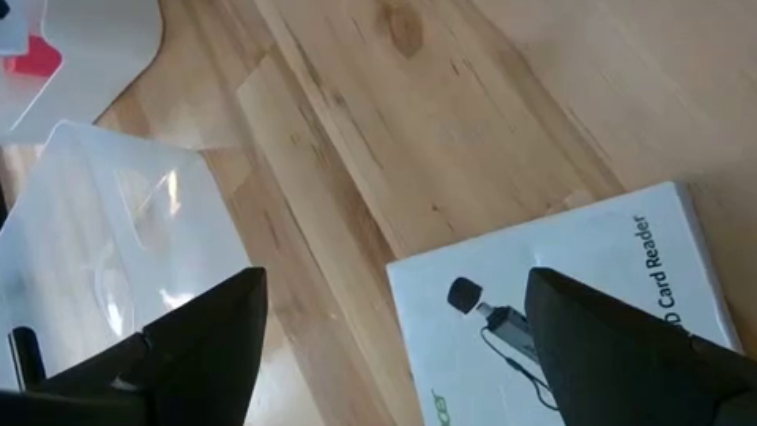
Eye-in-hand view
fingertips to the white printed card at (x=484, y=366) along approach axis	6.8 centimeters
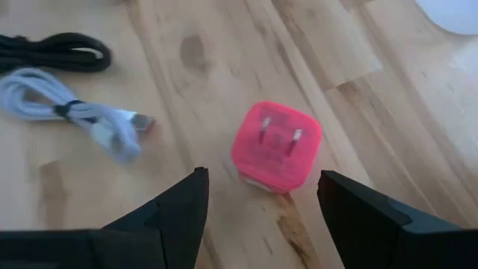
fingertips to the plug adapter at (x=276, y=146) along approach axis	1.0 centimeters
